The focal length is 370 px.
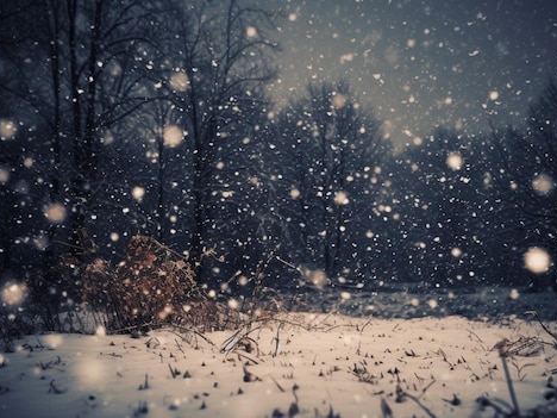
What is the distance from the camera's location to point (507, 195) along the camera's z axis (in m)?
14.9

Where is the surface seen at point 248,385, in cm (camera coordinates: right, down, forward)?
(-22, 133, 282)

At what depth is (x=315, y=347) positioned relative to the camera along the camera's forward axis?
4625 mm

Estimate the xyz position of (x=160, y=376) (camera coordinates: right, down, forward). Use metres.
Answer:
(-0.94, 1.35, 3.06)

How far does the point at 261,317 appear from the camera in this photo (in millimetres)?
5356

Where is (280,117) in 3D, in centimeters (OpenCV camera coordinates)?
(18, -628, 2543)

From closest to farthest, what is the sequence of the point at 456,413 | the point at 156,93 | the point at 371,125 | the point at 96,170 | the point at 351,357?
1. the point at 456,413
2. the point at 351,357
3. the point at 96,170
4. the point at 156,93
5. the point at 371,125

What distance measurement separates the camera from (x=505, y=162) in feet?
44.7

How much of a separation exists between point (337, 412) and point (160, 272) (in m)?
3.76

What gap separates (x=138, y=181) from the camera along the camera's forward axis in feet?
38.4

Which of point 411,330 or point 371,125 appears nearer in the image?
point 411,330

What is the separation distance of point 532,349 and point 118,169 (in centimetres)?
1143

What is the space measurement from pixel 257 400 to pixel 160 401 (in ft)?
2.10

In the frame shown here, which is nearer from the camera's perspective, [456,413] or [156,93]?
[456,413]

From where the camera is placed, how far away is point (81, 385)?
2.85 m

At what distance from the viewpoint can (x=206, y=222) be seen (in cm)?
1382

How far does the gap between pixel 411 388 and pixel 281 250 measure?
56.1 feet

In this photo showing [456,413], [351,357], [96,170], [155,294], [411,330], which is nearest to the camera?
[456,413]

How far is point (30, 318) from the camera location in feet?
18.1

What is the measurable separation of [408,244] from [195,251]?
24421 mm

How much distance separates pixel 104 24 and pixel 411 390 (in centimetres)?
1278

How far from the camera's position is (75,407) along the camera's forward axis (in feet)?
7.87

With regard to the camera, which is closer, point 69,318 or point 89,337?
point 89,337
